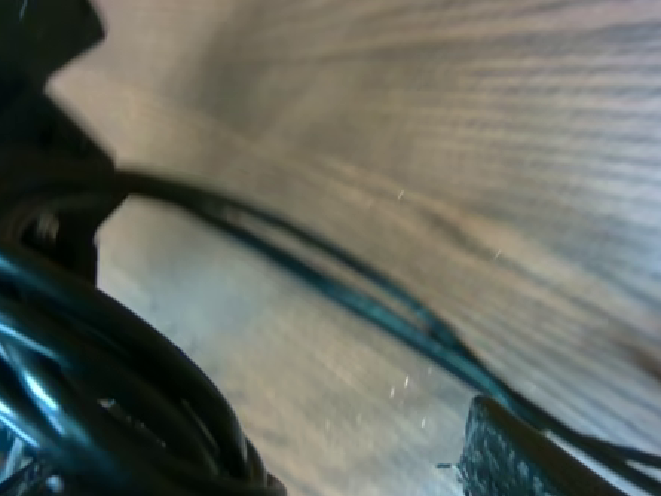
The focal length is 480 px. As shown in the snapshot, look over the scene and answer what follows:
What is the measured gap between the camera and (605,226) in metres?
0.17

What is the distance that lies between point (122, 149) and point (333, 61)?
27.8cm

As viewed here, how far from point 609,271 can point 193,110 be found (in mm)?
300

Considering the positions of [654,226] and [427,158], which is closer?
[654,226]

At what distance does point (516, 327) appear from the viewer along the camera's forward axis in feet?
0.63

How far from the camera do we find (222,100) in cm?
33.4

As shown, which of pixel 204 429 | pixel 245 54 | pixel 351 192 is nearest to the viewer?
pixel 204 429

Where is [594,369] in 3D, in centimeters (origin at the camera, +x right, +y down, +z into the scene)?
(9.3, 4.3, 17.2)

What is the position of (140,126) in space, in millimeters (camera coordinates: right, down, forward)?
(-171, -109, 425)

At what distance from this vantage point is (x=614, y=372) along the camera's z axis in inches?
6.59

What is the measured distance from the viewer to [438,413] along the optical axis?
215mm

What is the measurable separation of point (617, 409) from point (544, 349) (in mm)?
30

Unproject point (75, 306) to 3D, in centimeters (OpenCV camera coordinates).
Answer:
(-4.5, 1.0, 8.4)

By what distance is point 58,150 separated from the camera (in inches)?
5.97

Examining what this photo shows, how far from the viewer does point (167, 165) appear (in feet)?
1.28

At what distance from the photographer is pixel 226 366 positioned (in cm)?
33.1

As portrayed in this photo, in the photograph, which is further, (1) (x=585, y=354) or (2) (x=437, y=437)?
(2) (x=437, y=437)

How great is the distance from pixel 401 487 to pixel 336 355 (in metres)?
0.07

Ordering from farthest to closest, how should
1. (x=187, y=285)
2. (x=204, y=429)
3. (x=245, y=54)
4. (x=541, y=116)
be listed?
(x=187, y=285) → (x=245, y=54) → (x=541, y=116) → (x=204, y=429)

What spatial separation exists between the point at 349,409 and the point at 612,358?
13.0cm

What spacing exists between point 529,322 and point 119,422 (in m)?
0.16

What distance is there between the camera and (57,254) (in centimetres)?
13.8

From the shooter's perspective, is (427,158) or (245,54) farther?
(245,54)
